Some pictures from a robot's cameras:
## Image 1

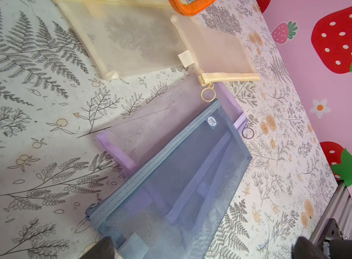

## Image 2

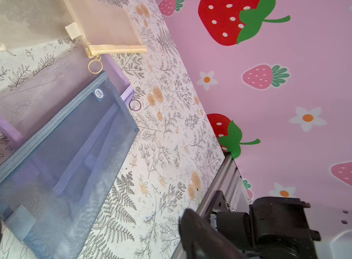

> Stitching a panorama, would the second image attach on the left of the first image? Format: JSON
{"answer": "no"}
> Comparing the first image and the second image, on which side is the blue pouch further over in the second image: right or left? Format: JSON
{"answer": "left"}
